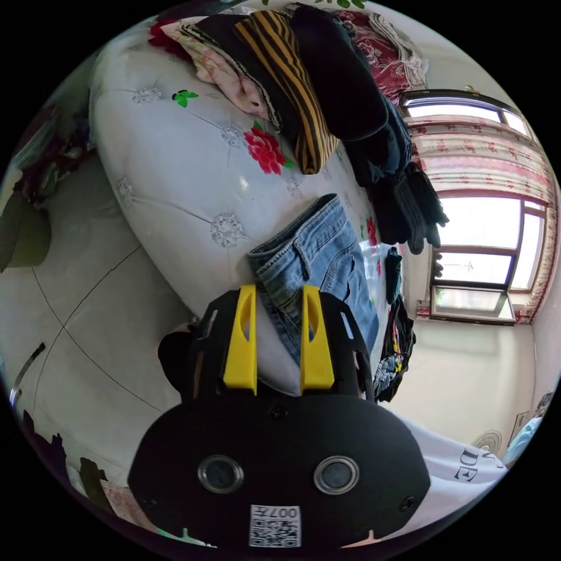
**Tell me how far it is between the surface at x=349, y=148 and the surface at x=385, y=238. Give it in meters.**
0.402 meters

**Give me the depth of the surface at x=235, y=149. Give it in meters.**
0.139 meters

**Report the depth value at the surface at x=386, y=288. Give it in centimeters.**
75.1 centimeters

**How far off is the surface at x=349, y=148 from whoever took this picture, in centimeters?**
37.4 centimeters

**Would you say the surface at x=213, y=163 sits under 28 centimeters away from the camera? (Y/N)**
Y

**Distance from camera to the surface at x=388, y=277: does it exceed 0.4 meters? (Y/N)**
Y

